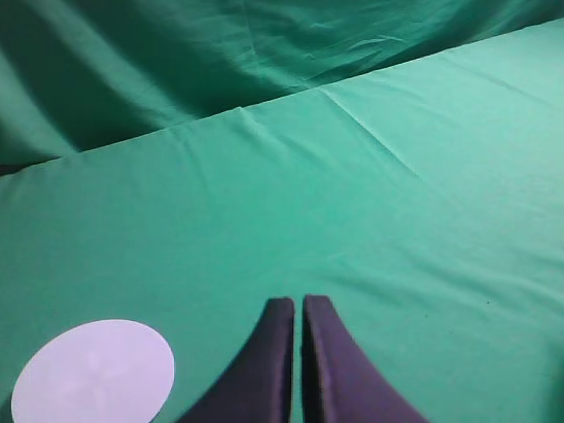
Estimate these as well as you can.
Pixel <265, 32> and pixel <163, 216>: which of them is farther from the lens?
Options: pixel <265, 32> | pixel <163, 216>
pixel <265, 32>
Pixel <180, 325> and pixel <525, 171>: which of them is farther from the lens?
Options: pixel <180, 325> | pixel <525, 171>
pixel <525, 171>
Pixel <108, 172> and pixel <238, 228>: which of them is farther from the lens?
Options: pixel <238, 228> | pixel <108, 172>
pixel <108, 172>
If I'm looking through this camera, how far away is pixel <56, 105>?
Options: 70 centimeters | 41 centimeters
70 centimeters
How far do you reckon pixel <265, 32> is from pixel <108, 172>?
Options: 31 centimeters | 45 centimeters
31 centimeters
